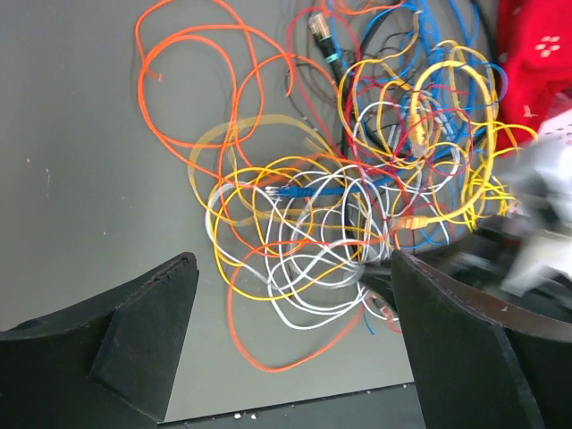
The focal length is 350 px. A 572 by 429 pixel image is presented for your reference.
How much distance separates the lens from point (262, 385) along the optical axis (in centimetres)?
31.7

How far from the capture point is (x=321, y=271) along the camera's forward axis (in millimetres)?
341

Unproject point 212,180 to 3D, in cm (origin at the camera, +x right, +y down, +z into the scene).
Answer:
(-6.5, -2.8, 29.0)

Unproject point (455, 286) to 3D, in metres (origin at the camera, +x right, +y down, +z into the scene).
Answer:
(0.048, 0.021, 0.101)

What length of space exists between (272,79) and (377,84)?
11.7 centimetres

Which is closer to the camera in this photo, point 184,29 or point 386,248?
point 184,29

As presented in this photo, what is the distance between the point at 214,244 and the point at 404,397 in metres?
0.289

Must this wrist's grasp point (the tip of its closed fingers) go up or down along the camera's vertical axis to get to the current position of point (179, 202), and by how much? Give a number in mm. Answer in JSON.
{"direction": "up", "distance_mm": 29}

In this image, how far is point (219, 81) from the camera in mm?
290

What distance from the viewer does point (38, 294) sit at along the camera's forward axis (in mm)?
237

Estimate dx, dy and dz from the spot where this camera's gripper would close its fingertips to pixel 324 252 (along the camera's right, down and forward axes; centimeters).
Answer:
(3.2, 1.7, 19.2)

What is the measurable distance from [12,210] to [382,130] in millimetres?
328

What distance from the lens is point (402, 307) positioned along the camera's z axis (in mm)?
133

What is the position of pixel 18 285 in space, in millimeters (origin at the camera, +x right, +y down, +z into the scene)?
(-182, 47, 231)

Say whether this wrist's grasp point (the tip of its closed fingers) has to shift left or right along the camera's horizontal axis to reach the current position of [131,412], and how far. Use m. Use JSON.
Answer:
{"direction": "left", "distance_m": 0.043}

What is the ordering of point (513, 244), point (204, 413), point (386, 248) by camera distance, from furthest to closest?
1. point (386, 248)
2. point (204, 413)
3. point (513, 244)

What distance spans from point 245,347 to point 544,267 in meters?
0.233

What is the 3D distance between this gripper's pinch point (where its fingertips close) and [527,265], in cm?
12.9

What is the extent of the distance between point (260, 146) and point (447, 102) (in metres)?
0.249

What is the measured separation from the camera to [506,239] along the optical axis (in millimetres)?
211

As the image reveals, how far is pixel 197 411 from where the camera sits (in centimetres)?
29.1

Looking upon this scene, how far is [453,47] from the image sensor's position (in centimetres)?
41.7

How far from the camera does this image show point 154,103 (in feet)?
0.876

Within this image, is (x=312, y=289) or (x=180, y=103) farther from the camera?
(x=312, y=289)

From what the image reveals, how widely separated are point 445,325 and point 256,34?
29.0 centimetres

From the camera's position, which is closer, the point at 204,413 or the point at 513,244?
the point at 513,244

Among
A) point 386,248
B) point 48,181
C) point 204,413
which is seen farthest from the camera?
point 386,248
